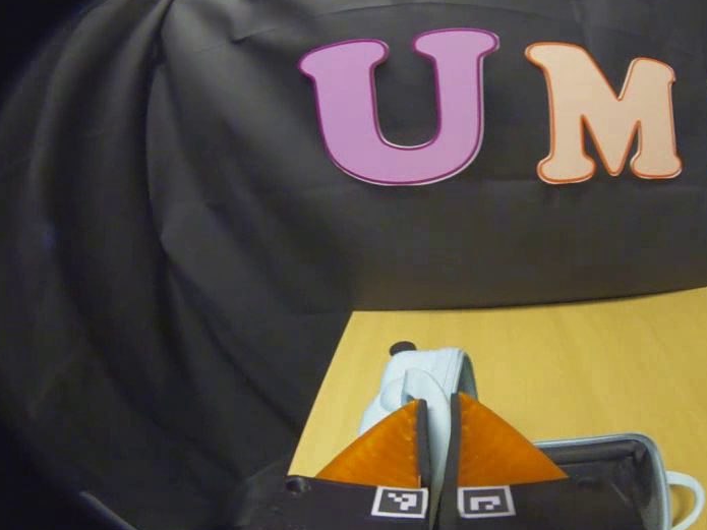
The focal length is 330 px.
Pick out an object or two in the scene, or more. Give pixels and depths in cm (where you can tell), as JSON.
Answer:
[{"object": "suitcase lid", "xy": [417, 387]}, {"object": "desk", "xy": [609, 358], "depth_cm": 43.0}]

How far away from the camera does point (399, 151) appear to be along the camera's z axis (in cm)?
51.2

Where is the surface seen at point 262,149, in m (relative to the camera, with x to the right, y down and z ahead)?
(-0.184, -0.242, 0.571)

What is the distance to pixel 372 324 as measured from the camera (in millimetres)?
725

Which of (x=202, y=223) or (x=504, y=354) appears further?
(x=202, y=223)

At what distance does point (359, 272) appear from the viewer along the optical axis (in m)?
0.70

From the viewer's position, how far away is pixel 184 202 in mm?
647

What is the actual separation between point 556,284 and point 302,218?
55.5 cm

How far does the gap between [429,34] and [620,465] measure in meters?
0.77

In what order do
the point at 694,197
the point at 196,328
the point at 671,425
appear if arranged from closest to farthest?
the point at 671,425 → the point at 694,197 → the point at 196,328

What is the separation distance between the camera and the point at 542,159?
45.3 cm

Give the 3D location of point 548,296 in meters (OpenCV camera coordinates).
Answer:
(0.420, 0.081, 0.612)

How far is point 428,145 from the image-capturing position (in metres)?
0.49

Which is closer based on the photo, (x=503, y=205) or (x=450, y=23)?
(x=450, y=23)

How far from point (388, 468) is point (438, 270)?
0.59 m

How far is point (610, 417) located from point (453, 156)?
0.55 metres

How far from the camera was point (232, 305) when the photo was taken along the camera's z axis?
30.42 inches

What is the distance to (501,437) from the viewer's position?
0.09 m
